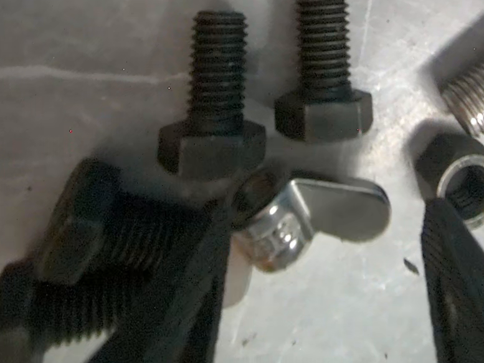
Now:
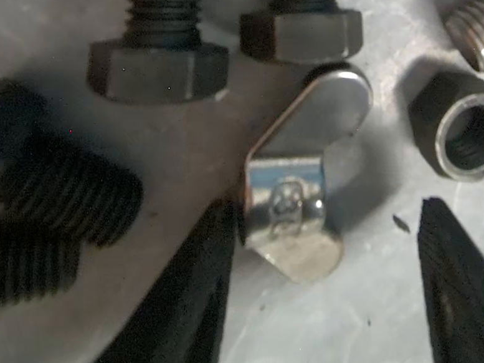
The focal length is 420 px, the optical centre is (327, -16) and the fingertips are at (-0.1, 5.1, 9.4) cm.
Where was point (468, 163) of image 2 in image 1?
[465, 213]
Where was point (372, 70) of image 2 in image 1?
[382, 135]
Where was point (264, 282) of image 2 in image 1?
[294, 321]
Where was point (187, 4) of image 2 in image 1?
[235, 96]
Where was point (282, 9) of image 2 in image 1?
[309, 98]
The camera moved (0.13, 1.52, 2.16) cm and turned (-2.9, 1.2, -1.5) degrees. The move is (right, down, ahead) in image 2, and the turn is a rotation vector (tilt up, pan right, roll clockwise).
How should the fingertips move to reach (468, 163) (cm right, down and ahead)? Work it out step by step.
Match in image 1: (465, 213)
Lens distortion: small, but non-square pixels can throw off triangulation
Depth ≈ 9.9 cm
Right of the camera ≈ 3.3 cm
Down from the camera ≈ 3.9 cm
From the fingertips = (right, down, depth) - fingertips = (3.3, 3.9, 9.9) - (-0.1, 5.1, 9.4) = (3.4, -1.2, 0.5) cm
Between the fingers? maybe
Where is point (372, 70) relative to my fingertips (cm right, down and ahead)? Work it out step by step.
Match in image 1: (382, 135)
Lens distortion: small, but non-square pixels can throw off triangulation
Depth ≈ 10.1 cm
Right of the camera ≈ 1.1 cm
Down from the camera ≈ 1.9 cm
From the fingertips = (right, down, depth) - fingertips = (1.1, 1.9, 10.1) - (-0.1, 5.1, 9.4) = (1.2, -3.2, 0.7) cm
Between the fingers? no
